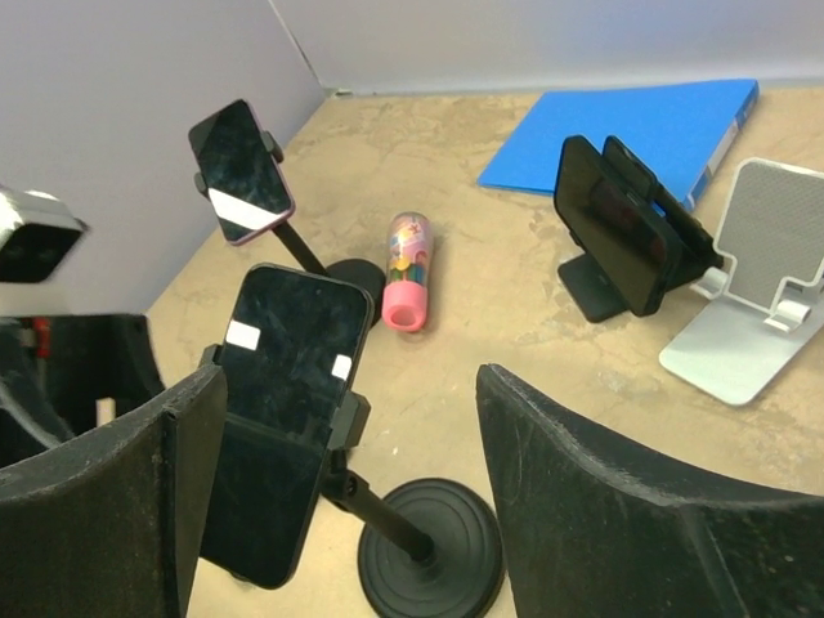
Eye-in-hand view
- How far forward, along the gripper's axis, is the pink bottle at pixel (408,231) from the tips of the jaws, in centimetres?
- 34.5 centimetres.
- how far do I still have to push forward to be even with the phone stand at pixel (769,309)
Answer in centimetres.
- 15.0 centimetres.
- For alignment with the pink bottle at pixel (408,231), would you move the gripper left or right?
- Right.
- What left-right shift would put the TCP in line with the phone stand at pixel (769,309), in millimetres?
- Right: 273 millimetres.
